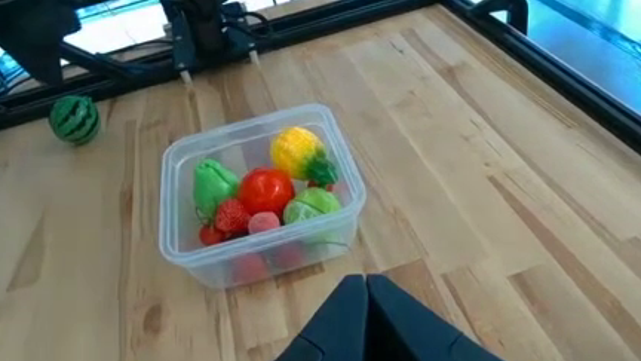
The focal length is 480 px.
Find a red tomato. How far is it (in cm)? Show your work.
Location: (266, 189)
Edges: (238, 190), (294, 193)
Apparent size = √((294 - 238)² + (193 - 190)²) = 56 px
Real size ≈ 5.1 cm
Depth = focal length × real size / apparent size = 480 × 5.1 / 56 = 43.7 cm
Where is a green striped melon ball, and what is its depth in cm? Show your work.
Location: (74, 116)
Edges: (49, 120), (98, 120)
Apparent size = 98 - 49 = 49 px
Real size ≈ 5.9 cm
Depth = focal length × real size / apparent size = 480 × 5.9 / 49 = 57.8 cm
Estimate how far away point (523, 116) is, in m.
0.520
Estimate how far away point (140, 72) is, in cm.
71.0
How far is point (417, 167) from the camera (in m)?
0.488
